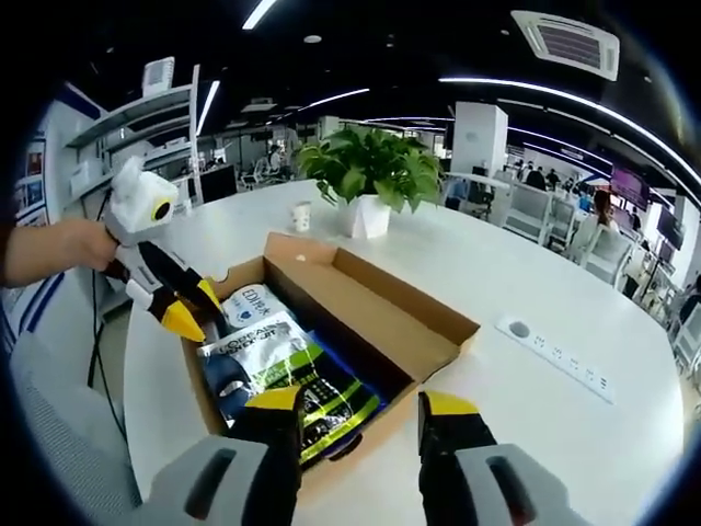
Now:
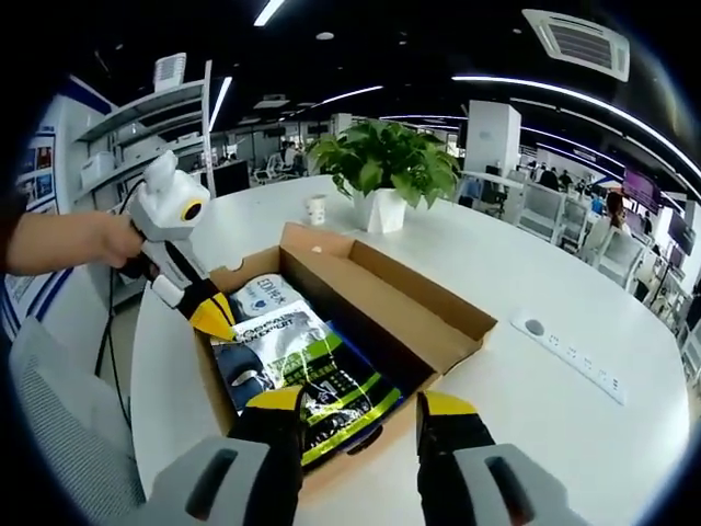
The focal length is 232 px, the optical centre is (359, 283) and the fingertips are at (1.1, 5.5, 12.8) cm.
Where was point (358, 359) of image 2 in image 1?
[339, 368]
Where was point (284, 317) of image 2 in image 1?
[267, 328]
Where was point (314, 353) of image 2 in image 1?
[296, 363]
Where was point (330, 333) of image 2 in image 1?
[311, 343]
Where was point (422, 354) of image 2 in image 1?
[400, 363]
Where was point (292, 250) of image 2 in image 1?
[276, 260]
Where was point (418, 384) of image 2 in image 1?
[398, 391]
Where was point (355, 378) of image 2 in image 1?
[336, 386]
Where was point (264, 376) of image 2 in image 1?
[250, 387]
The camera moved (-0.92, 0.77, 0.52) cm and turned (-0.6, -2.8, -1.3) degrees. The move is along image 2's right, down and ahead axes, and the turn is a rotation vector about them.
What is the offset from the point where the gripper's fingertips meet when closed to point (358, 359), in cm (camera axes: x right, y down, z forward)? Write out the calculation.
Same point in image 1: (339, 368)
Lens distortion: small
Without the rotation = (339, 368) rotated by (0.6, 2.8, 1.3) degrees = (349, 365)
Shift in x = 349 − 358 = -9 px, too small to triangulate
Depth ≈ 20.1 cm
Right of the camera ≈ -0.1 cm
Down from the camera ≈ 6.8 cm
From the fingertips = (right, down, depth) − fingertips = (-0.1, 6.8, 20.1) − (1.1, 5.5, 12.8) = (-1.2, 1.3, 7.3) cm
Between the fingers? no
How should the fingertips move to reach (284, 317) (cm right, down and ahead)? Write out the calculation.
Same point in image 1: (267, 328)
Lens distortion: small
Without the rotation = (267, 328) rotated by (0.6, 2.8, 1.3) degrees = (279, 323)
Shift in y = 323 − 317 = 6 px, too small to triangulate
Depth ≈ 23.8 cm
Right of the camera ≈ -8.1 cm
Down from the camera ≈ 3.6 cm
From the fingertips = (right, down, depth) − fingertips = (-8.1, 3.6, 23.8) − (1.1, 5.5, 12.8) = (-9.2, -1.9, 11.0) cm
Between the fingers? no
